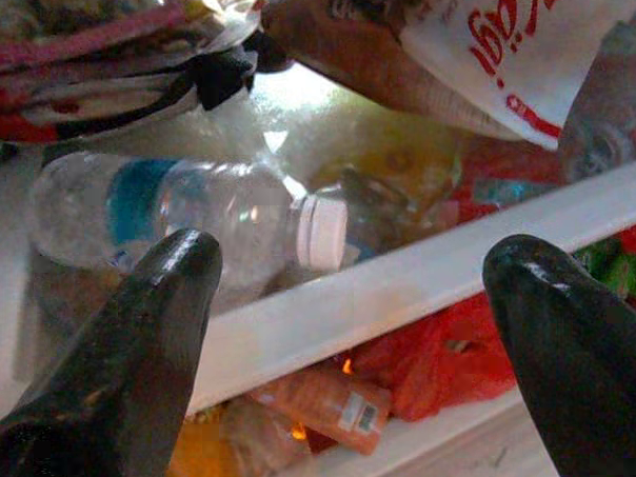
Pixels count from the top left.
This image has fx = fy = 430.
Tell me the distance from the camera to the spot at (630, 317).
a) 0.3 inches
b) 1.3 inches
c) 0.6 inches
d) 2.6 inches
d)
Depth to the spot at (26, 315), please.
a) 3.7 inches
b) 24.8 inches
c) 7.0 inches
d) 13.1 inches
c)
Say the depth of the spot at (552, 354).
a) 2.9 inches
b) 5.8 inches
a)
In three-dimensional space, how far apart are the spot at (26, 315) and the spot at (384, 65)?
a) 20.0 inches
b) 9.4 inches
b)
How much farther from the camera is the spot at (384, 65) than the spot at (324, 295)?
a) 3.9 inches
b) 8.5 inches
a)
